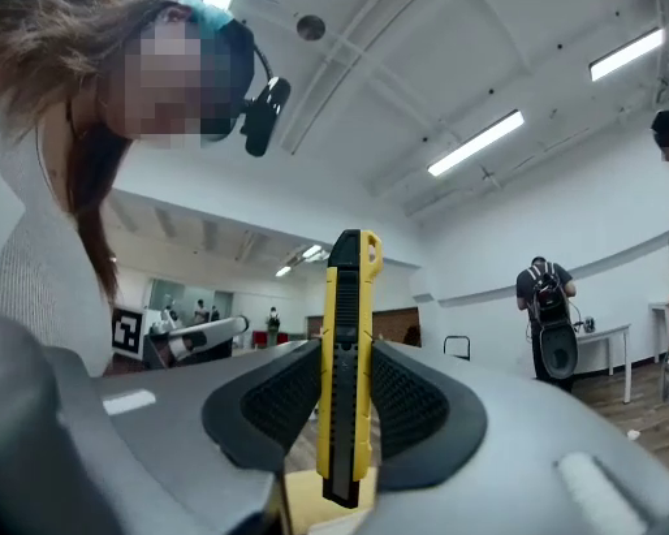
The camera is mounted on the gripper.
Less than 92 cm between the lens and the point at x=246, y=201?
No

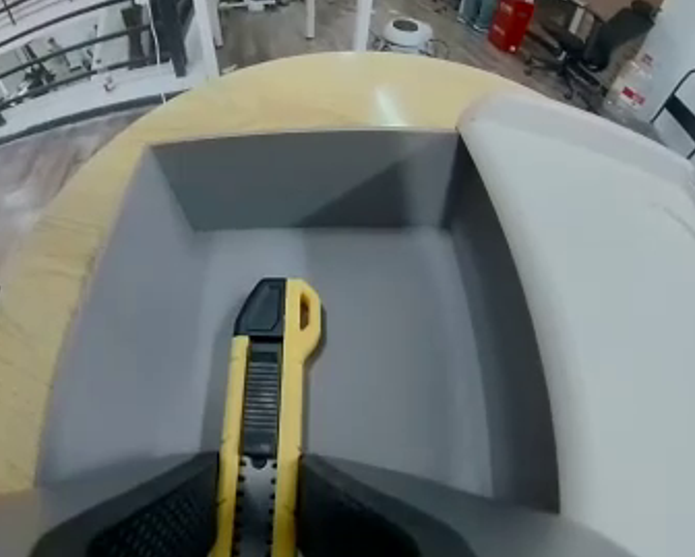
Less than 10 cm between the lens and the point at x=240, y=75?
No

